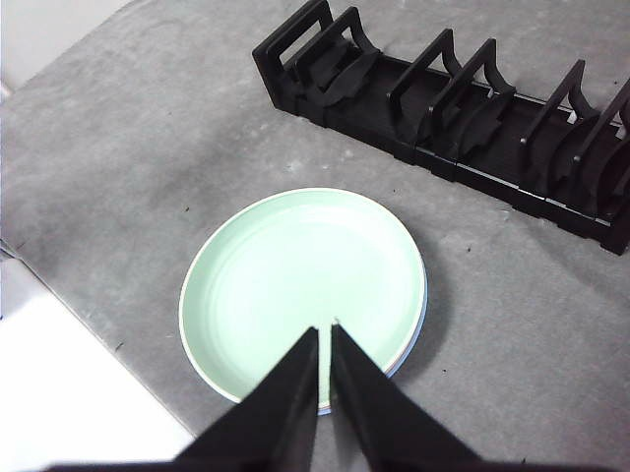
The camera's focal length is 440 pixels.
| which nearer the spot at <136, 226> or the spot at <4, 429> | the spot at <4, 429> |
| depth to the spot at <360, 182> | 17.8 in |
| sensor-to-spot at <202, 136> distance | 21.8 in |
